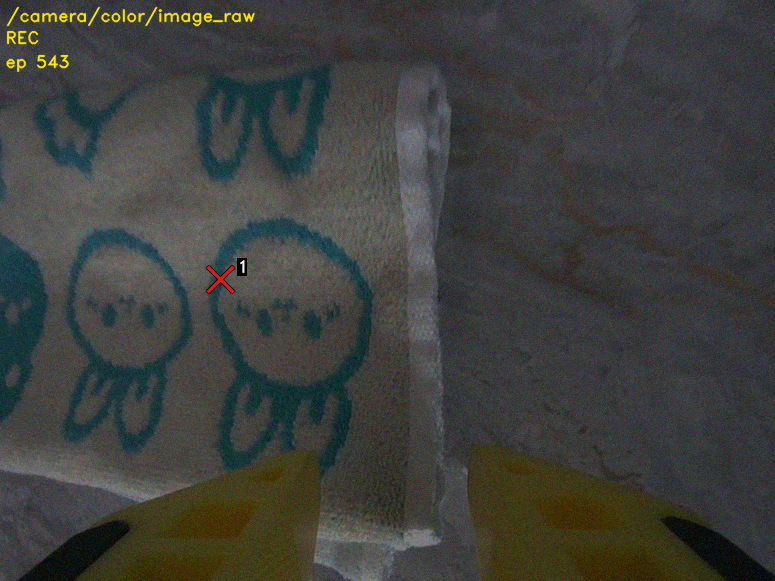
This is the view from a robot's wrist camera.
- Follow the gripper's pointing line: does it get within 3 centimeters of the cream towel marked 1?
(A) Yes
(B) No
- B
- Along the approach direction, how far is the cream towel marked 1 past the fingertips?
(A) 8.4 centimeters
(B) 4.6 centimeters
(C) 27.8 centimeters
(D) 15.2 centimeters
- B
